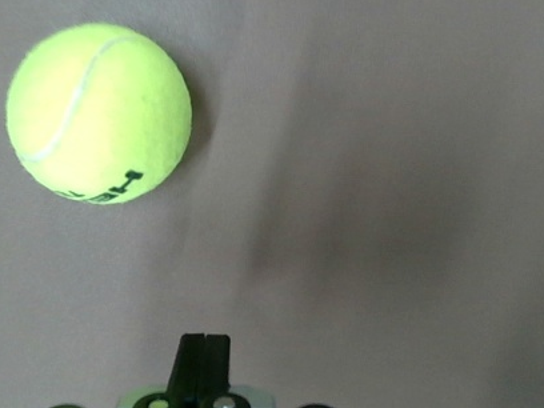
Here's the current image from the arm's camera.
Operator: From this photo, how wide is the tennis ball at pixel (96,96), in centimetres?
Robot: 6.1 cm
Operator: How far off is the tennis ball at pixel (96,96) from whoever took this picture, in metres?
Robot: 0.163 m
